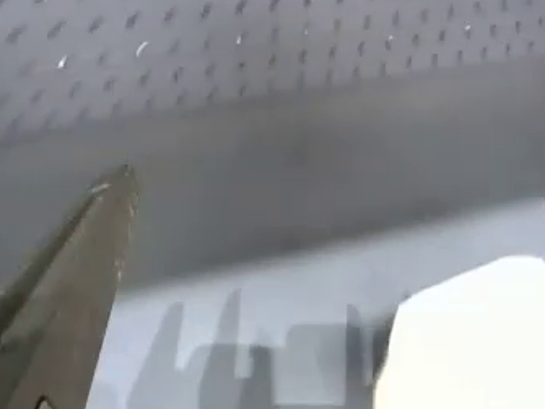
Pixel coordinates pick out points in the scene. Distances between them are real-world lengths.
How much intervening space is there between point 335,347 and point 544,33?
1.217 feet

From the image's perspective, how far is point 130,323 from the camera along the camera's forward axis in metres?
0.334

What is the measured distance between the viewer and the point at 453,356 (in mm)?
237

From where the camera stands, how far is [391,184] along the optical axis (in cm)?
40.5

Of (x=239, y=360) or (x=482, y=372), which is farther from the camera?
(x=239, y=360)

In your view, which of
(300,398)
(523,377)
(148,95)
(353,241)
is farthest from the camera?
(148,95)

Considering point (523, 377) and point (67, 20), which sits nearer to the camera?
point (523, 377)

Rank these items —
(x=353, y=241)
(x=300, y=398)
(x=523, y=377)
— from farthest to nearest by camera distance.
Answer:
(x=353, y=241) > (x=300, y=398) > (x=523, y=377)

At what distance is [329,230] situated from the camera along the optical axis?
0.378m

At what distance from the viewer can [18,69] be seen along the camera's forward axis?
1.297 ft

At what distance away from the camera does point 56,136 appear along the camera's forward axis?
433mm

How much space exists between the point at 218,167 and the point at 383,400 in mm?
212

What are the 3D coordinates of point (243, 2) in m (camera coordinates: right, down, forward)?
(-0.022, -0.148, 0.398)

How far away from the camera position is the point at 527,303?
25.0 centimetres

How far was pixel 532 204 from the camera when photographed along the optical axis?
1.282 ft

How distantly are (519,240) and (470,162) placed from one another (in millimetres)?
79

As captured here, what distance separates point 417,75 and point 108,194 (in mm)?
423

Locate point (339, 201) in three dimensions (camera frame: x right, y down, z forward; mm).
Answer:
(49, -2, 395)

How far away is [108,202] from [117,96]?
33.5 centimetres

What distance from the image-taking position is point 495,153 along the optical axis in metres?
0.425

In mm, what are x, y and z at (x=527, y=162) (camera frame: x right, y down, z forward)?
(206, -34, 420)

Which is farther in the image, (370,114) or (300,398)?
(370,114)

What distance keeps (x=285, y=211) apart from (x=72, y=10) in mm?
201
